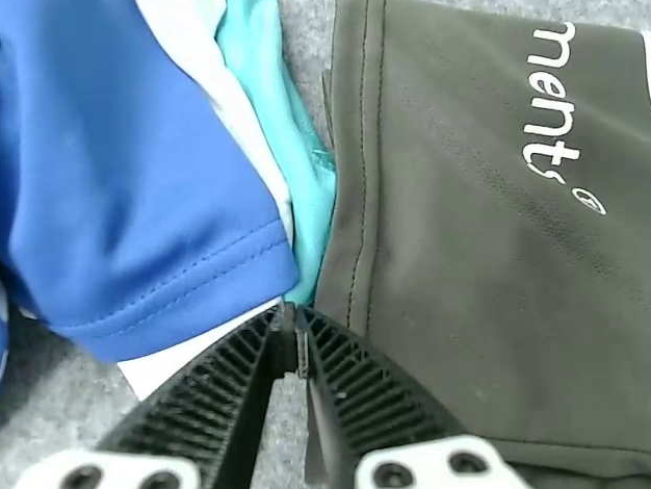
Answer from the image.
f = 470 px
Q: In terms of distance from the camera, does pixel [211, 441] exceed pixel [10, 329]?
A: No
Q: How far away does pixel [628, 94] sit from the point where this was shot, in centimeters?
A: Approx. 15.9 cm
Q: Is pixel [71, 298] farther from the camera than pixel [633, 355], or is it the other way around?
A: Pixel [633, 355]
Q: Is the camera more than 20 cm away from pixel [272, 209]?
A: No
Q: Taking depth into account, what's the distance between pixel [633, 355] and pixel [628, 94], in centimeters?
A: Approx. 8.5 cm
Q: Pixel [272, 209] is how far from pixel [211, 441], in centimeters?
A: Approx. 6.0 cm
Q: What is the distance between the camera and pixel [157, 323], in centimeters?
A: Approx. 12.3 cm
